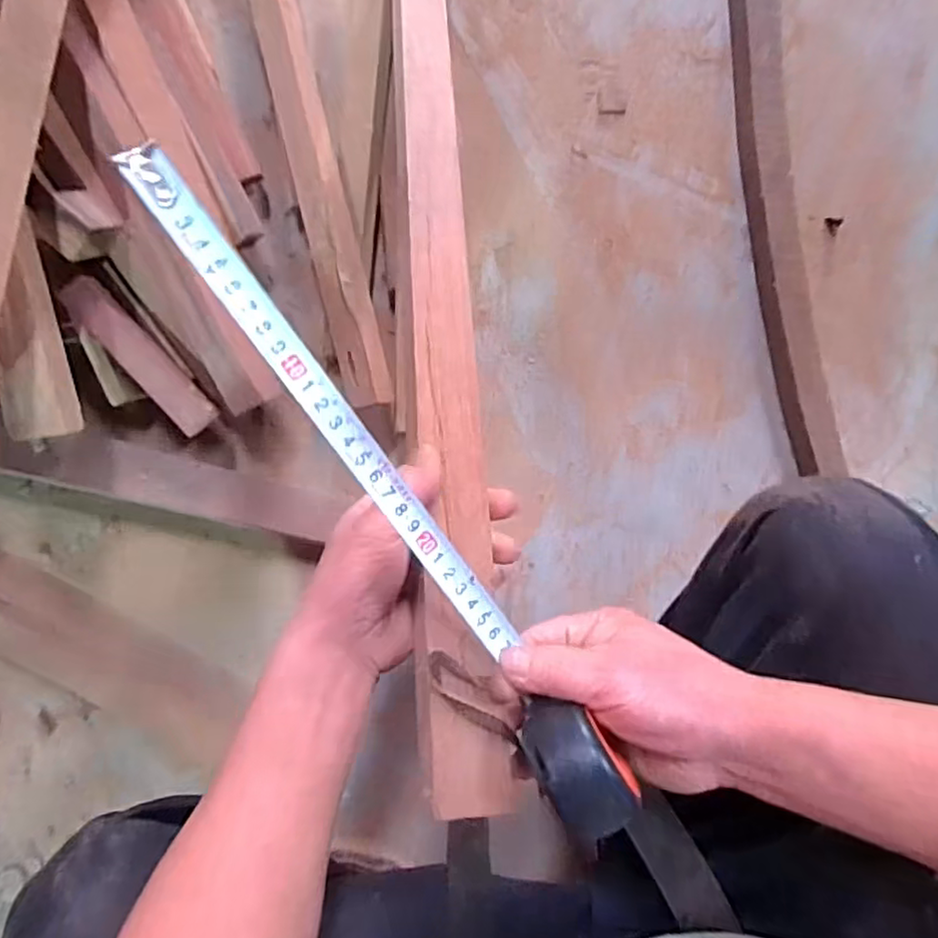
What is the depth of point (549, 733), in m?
0.28
